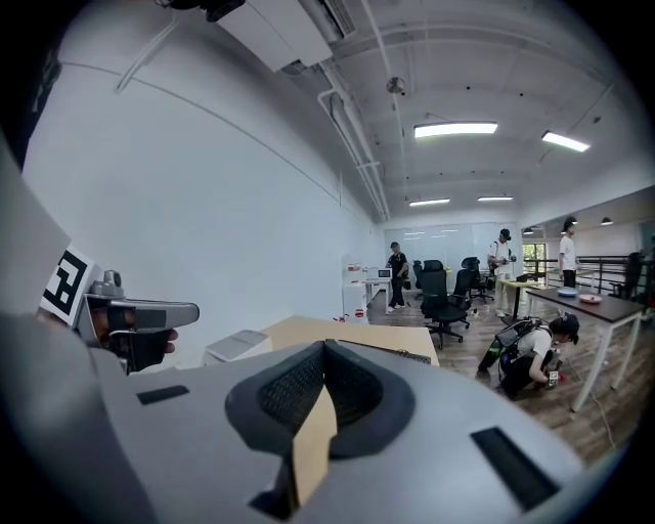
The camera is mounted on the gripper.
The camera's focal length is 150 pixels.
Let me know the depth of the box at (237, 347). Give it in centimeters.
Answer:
55.2 centimeters.
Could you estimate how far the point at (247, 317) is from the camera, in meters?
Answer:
0.847 meters.
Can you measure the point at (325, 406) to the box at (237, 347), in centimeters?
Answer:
42.4 centimeters.
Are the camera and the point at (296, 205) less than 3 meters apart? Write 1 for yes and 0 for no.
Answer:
1
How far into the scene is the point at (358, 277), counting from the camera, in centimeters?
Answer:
217.0 centimeters.
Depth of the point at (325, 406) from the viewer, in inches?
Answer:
14.0 inches.
